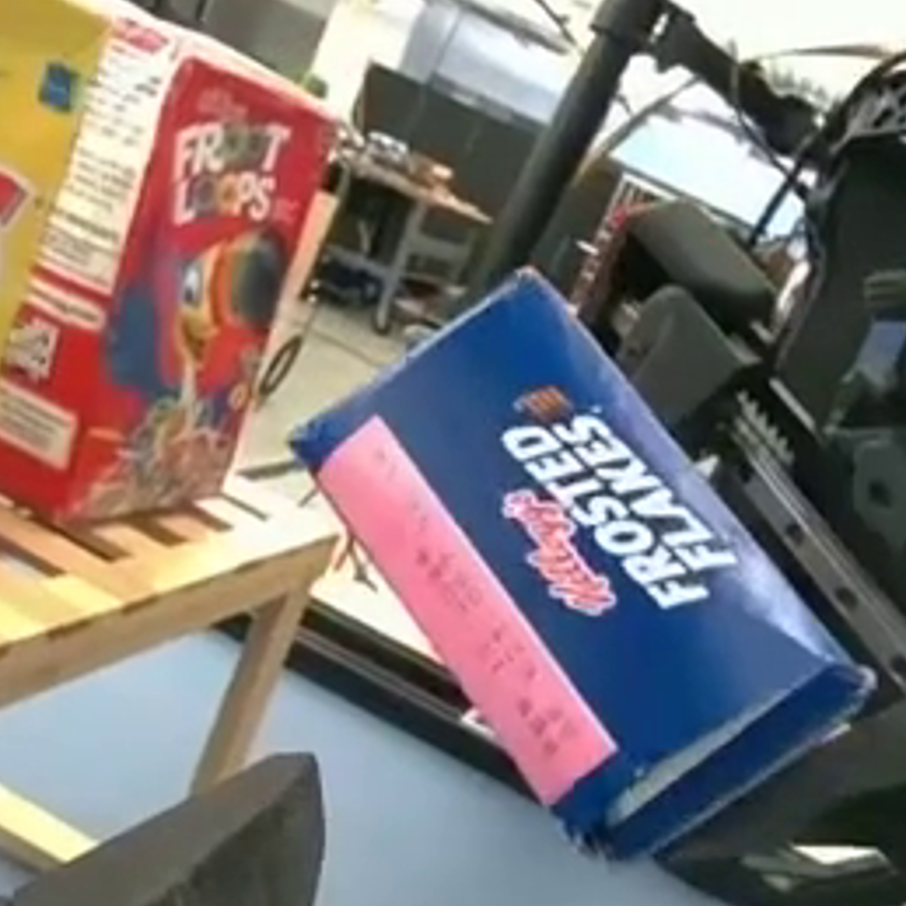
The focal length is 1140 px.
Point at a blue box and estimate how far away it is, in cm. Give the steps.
Location: (655, 676)
Endpoints: (425, 343), (742, 792)
Span in the image = sqrt((742 - 425)^2 + (792 - 343)^2) = 550 px
Actual span: about 7.0 cm
Distance = focal length * actual span / span in the image = 1140 * 7.0 / 550 = 14.5 cm
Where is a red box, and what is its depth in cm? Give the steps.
Location: (197, 173)
Endpoints: (87, 518), (234, 55)
Span in the image = sqrt((234 - 87)^2 + (518 - 55)^2) = 486 px
Actual span: about 12.0 cm
Distance = focal length * actual span / span in the image = 1140 * 12.0 / 486 = 28.1 cm
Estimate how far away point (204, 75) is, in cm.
26.0
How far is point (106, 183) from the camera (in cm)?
25.9
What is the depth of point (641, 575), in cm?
13.8
